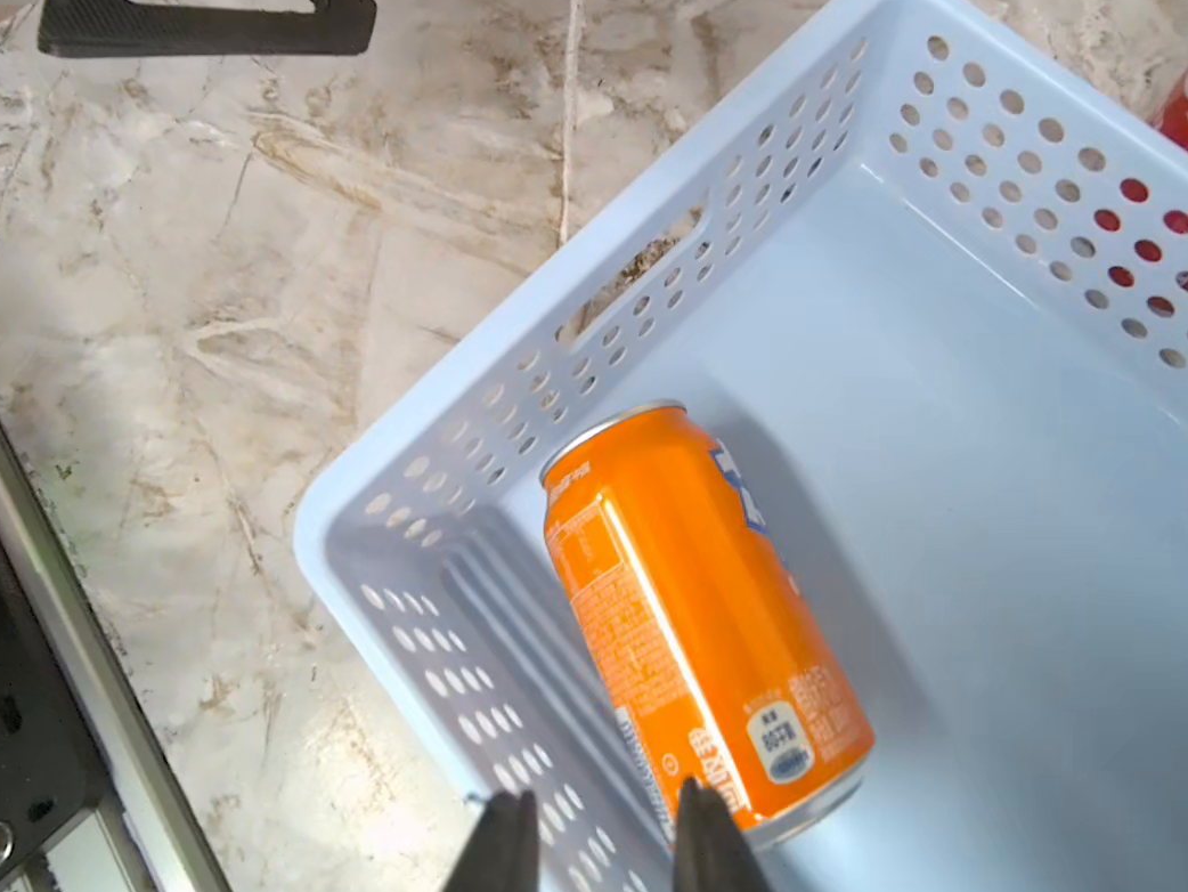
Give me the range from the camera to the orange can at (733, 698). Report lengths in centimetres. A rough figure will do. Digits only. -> 20
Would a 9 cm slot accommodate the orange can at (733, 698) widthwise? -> Yes.
